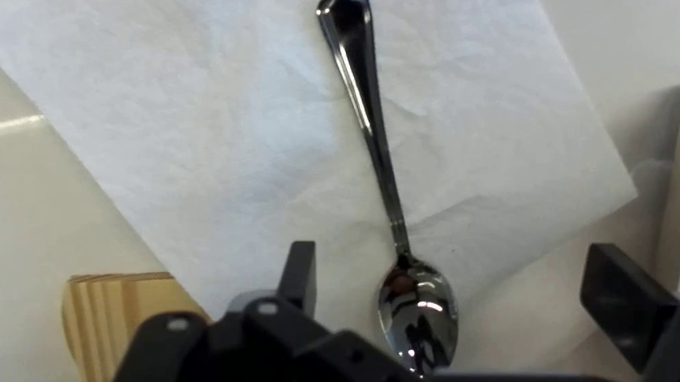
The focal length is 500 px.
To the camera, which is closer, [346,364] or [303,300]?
[346,364]

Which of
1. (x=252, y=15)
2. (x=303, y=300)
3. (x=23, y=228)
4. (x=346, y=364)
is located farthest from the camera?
(x=23, y=228)

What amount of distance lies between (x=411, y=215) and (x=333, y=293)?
0.168ft

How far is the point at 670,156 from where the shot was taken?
218 mm

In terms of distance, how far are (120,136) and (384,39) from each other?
10.7 centimetres

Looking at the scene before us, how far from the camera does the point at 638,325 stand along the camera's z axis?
0.126 m

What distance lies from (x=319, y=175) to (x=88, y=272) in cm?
10.7

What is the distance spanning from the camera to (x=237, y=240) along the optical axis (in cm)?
21.3

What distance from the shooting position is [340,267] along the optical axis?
222 millimetres

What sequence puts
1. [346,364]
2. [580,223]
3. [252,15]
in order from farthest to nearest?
[580,223] → [252,15] → [346,364]

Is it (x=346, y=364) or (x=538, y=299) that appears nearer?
(x=346, y=364)

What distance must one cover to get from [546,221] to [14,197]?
0.223 meters

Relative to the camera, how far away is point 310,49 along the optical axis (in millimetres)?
189

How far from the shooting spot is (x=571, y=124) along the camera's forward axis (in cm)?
20.8

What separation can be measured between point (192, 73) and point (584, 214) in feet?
0.584

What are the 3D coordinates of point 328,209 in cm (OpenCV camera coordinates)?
(-0.5, 0.8, 21.2)

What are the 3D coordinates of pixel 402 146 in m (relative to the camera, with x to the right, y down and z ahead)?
(0.026, -0.018, 0.205)

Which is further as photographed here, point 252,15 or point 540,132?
point 540,132

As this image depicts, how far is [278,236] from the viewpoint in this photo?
0.703ft

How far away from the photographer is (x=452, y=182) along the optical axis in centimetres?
21.3

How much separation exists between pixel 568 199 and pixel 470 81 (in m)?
0.073

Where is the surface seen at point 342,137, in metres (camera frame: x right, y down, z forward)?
(0.001, -0.021, 0.201)

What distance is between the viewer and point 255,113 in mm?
196
